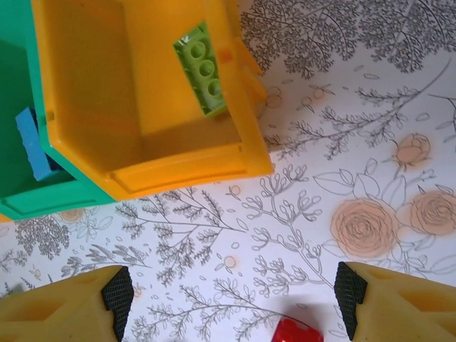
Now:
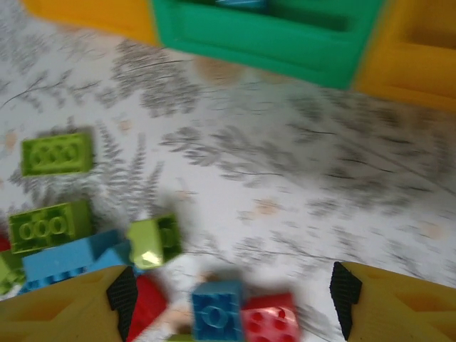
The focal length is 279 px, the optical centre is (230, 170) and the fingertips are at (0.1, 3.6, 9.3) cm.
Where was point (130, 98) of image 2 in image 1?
[34, 252]
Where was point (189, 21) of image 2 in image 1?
[16, 205]
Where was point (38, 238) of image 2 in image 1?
out of view
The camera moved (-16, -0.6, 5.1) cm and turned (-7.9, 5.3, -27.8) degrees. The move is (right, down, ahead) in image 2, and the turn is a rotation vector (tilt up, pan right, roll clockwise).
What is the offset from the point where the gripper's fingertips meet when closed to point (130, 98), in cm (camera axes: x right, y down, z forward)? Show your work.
Same point in image 1: (34, 252)
Lens distortion: small
With the camera's turn undone = (34, 252) rotated by (7.9, -5.3, 27.8) degrees = (-13, 105)
Disparity in x = -13 - 130 = -143 px
Pixels from centre = -13 - 230 = -243 px
Depth = (focal length × move right - pixels from centre × move ahead) / disparity = (279 × (-16) - (-243) × 5.1) / (-143) = (-4464 - (-1239.3)) / (-143) = -3224.7 / (-143) = 22.6 cm
Right of the camera = (x - centre x) × depth / focal length = (130 - 230) × 22.6 / 279 = -8.1 cm
Down from the camera = (y - centre y) × depth / focal length = (98 - 170) × 22.6 / 279 = -5.8 cm
Offset = (right, down, depth) - fingertips = (-8.1, -5.8, 22.6) - (0.1, 3.6, 9.3) = (-8.2, -9.4, 13.3) cm
Would the fingertips close on that exact spot? no
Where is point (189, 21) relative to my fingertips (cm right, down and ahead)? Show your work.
Same point in image 1: (16, 205)
Lens distortion: small
With the camera's turn undone = (16, 205) rotated by (7.9, -5.3, 27.8) degrees = (-13, 48)
Disparity in x = -13 - 189 = -202 px
Pixels from centre = -13 - 230 = -243 px
Depth = (focal length × move right - pixels from centre × move ahead) / disparity = (279 × (-16) - (-243) × 5.1) / (-202) = (-4464 - (-1239.3)) / (-202) = -3224.7 / (-202) = 16.0 cm
Right of the camera = (x - centre x) × depth / focal length = (189 - 230) × 16.0 / 279 = -2.4 cm
Down from the camera = (y - centre y) × depth / focal length = (21 - 170) × 16.0 / 279 = -8.5 cm
Offset = (right, down, depth) - fingertips = (-2.4, -8.5, 16.0) - (0.1, 3.6, 9.3) = (-2.5, -12.1, 6.7) cm
Would the fingertips close on that exact spot? no
